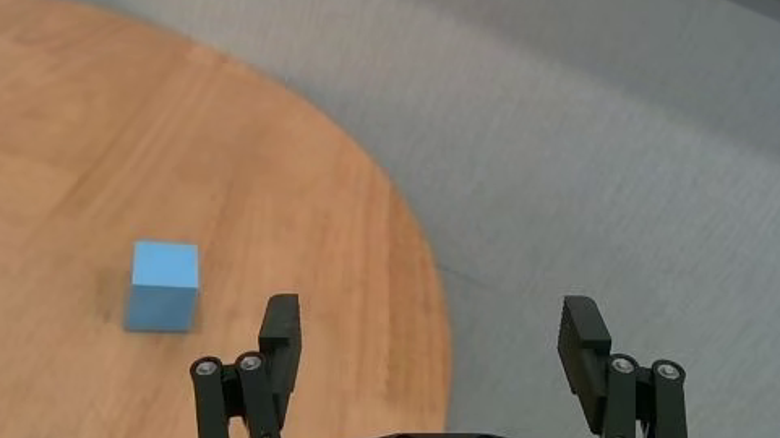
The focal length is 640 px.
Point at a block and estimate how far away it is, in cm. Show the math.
Position in the image: (164, 294)
Edges: (158, 330), (165, 244)
Size in the image = √((165 − 158)² + (330 − 244)²) = 86 px
Physical size ≈ 4.0 cm
Distance from the camera = focal length × physical size / size in the image = 640 × 4.0 / 86 = 29.8 cm
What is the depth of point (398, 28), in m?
0.541
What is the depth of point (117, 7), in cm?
60.6
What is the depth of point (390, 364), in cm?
33.7
